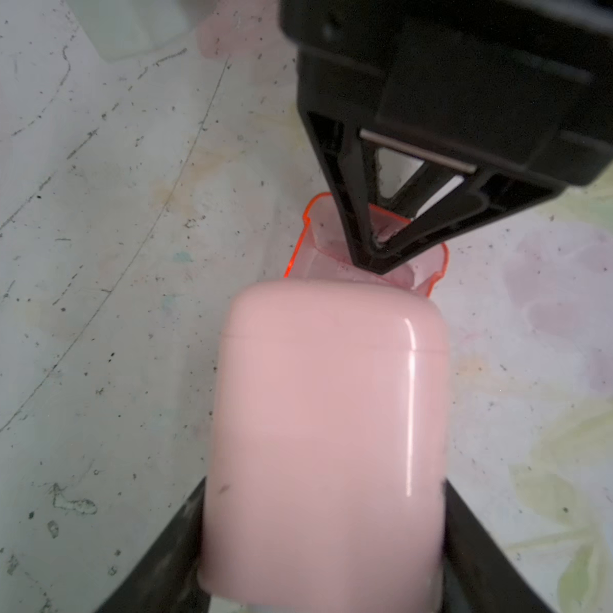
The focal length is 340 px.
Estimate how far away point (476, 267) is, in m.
0.156
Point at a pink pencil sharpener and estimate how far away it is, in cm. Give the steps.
Position in the image: (323, 528)
Opposite edges: (212, 440), (444, 454)
Size in pixels = √((444 − 212)² + (454 − 440)²) = 232 px
True size ≈ 5.0 cm
Depth = focal length × true size / size in pixels = 340 × 5.0 / 232 = 7.3 cm
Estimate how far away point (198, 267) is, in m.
0.161
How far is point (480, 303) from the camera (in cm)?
15.3
